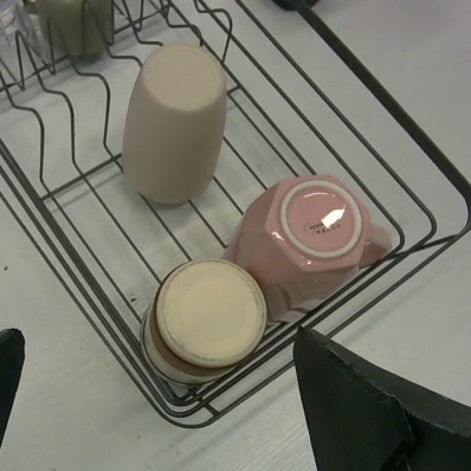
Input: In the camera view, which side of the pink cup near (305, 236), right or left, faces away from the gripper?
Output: Right.
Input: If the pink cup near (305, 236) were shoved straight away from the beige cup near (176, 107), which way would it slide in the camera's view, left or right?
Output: Right.
